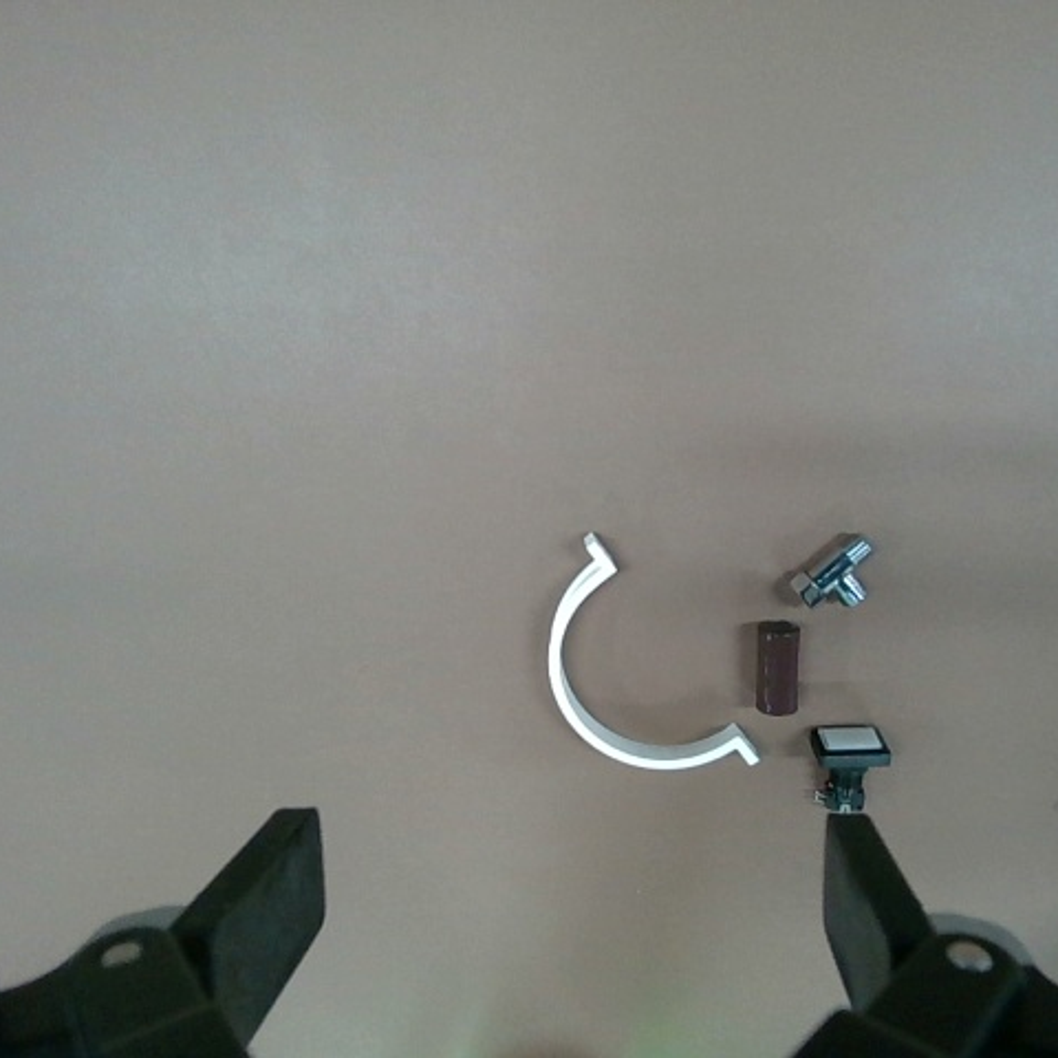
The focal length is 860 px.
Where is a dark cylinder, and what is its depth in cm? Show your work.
Pixel: (779, 638)
Opposite edges: (778, 622), (778, 715)
Apparent span = 715 − 622 = 93 px
Real span ≈ 6.6 cm
Depth = focal length × real span ÷ apparent span = 860 × 6.6 ÷ 93 = 61.0 cm
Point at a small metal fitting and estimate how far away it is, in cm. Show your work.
Pixel: (827, 578)
Opposite edges: (808, 604), (870, 555)
Apparent span = √((870 − 808)² + (604 − 555)²) = 79 px
Real span ≈ 5.5 cm
Depth = focal length × real span ÷ apparent span = 860 × 5.5 ÷ 79 = 59.9 cm
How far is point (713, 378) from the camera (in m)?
0.567
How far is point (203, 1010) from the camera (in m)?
0.089
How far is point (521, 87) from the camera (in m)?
0.525
